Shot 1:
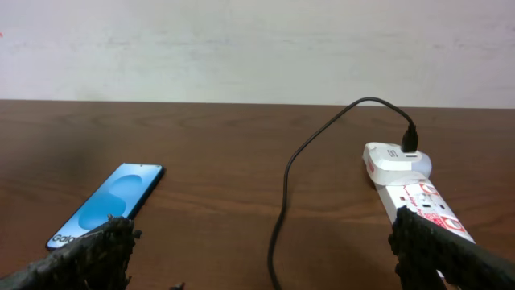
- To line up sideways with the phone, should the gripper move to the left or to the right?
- Left.
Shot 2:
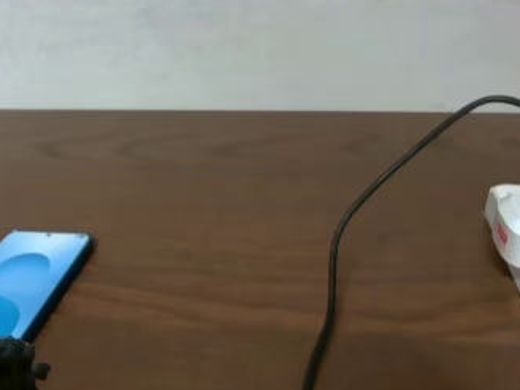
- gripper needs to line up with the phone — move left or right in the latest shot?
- Left.
